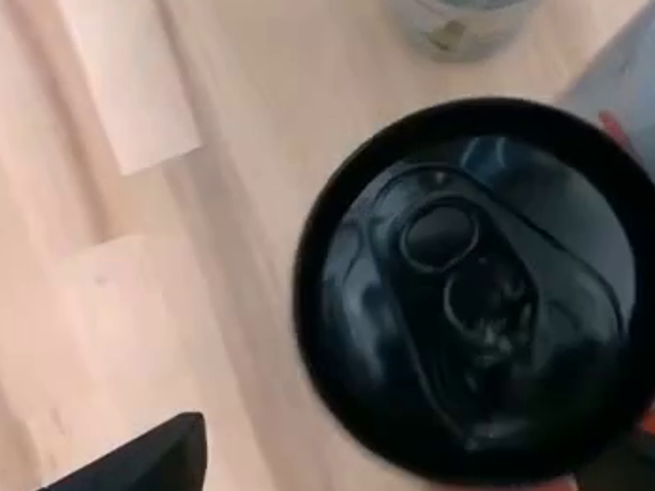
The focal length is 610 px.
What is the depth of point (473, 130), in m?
0.082
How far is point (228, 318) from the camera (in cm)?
28.8
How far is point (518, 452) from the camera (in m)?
0.082
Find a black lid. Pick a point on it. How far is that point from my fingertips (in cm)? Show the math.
Where the fingertips would meet: at (400, 433), depth ≈ 10.9 cm
Black lid: at (490, 286), depth ≈ 8.3 cm
Forward = object depth - fingertip depth = 8.3 - 10.9 = -2.6 cm
Right of the fingertips ≈ 1.0 cm
Down from the fingertips ≈ -2.4 cm
Total distance = √(forward² + right² + down²) = √((-2.6)² + 1.0² + (-2.4)²) = 3.7 cm
